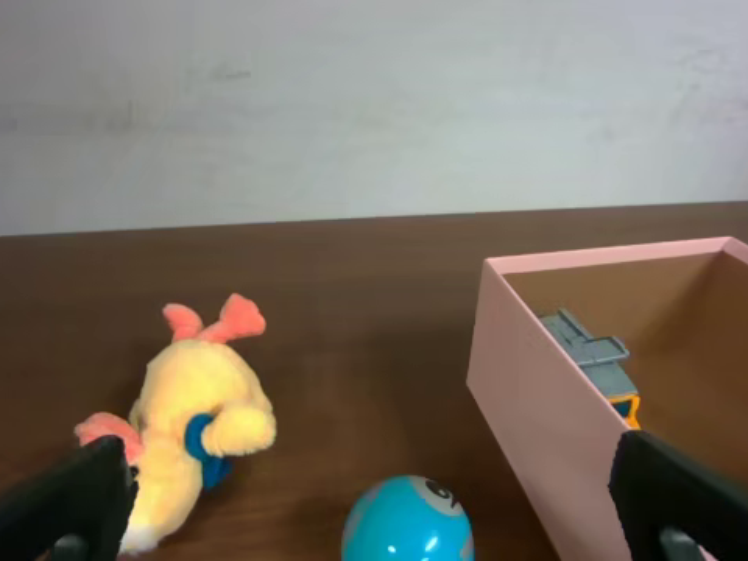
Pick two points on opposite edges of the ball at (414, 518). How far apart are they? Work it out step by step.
Actual span ≈ 5.0 cm
Endpoints: (349, 518), (466, 518)
Apparent span = 466 − 349 = 117 px
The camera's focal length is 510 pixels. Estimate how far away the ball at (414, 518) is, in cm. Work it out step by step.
Distance = focal length × actual span / apparent span = 510 × 5.0 / 117 = 21.8 cm
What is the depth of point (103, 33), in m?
0.503
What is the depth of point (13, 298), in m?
0.462
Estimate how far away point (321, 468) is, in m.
0.302
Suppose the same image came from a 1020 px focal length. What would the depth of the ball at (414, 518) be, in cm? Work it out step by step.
Distance = focal length × actual span / apparent span = 1020 × 5.0 / 117 = 43.6 cm
